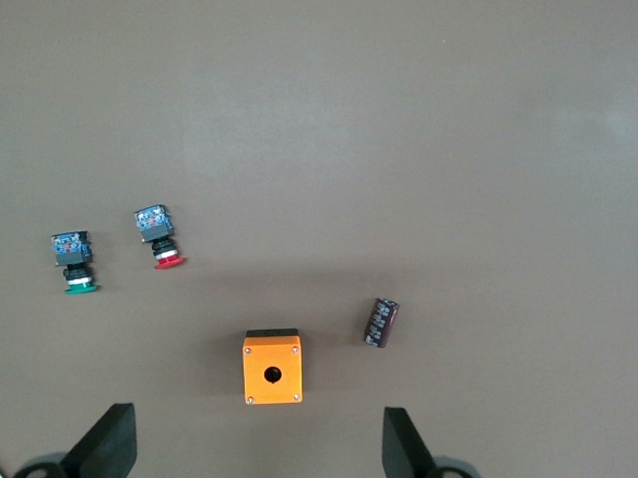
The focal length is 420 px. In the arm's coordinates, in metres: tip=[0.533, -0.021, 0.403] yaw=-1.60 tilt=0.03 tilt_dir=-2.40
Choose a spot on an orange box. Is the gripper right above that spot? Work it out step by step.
Orange box: pixel (272, 351)
Where the gripper would land: (273, 266)
Offset right in the picture ~ -0.002 m
Offset up in the picture ~ -0.099 m
Picture right, in the arm's axes = (cos(yaw), sin(yaw)) = (cos(-1.60), sin(-1.60)) = (-0.029, -1.000)
Picture up, in the arm's axes = (-sin(yaw), cos(yaw)) = (1.000, -0.029)
Move = offset right * picture right + offset up * picture up = -0.002 * (-0.029, -1.000) + (-0.099) * (1.000, -0.029) = (-0.099, 0.005) m
Goal = tip + move = (0.533, -0.021) + (-0.099, 0.005) = (0.434, -0.016) m
Distance to move = sqrt((-0.099)**2 + 0.005**2) = 0.099 m
Lined up (within 0.02 m)? 0.099 >= 0.02, so no
